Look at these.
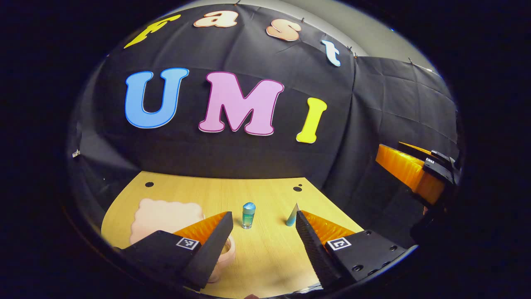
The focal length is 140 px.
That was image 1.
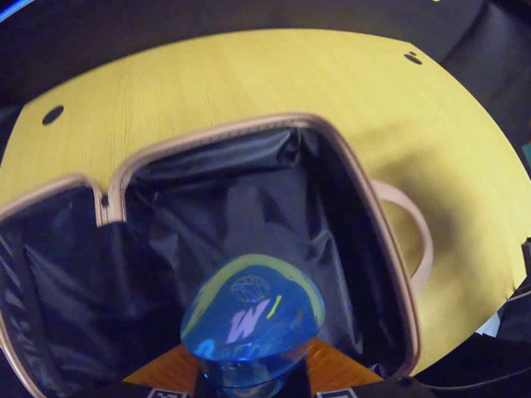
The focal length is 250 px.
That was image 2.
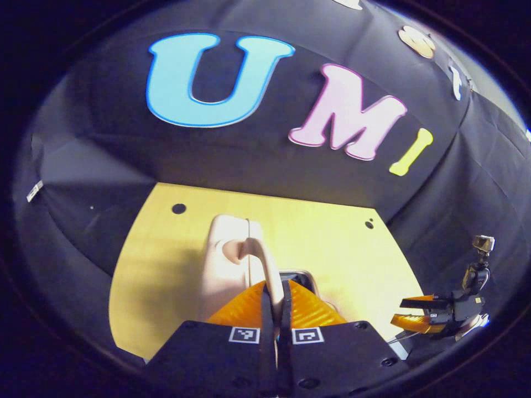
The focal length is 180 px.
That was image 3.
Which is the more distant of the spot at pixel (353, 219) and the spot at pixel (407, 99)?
The spot at pixel (353, 219)
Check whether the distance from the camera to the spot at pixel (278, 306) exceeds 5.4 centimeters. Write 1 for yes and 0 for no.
1
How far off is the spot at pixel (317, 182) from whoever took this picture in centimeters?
Approx. 66.5 centimeters
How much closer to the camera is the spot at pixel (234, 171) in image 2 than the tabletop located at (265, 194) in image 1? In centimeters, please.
39.8 centimeters
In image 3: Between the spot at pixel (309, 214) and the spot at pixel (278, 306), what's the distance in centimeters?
Approx. 65.7 centimeters
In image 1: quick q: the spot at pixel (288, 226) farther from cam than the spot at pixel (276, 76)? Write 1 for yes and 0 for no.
0
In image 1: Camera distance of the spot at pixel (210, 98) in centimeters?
Approx. 48.7 centimeters
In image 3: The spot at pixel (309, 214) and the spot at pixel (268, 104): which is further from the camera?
The spot at pixel (309, 214)
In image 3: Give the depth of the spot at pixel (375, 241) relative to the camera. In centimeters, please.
Approx. 67.9 centimeters
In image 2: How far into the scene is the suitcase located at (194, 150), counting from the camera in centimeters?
Approx. 21.6 centimeters
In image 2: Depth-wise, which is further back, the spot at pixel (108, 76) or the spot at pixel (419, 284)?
The spot at pixel (108, 76)
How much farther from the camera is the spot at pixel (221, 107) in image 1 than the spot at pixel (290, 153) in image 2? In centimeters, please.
27.5 centimeters
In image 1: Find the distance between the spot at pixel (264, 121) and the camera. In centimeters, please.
Approx. 61.0 centimeters
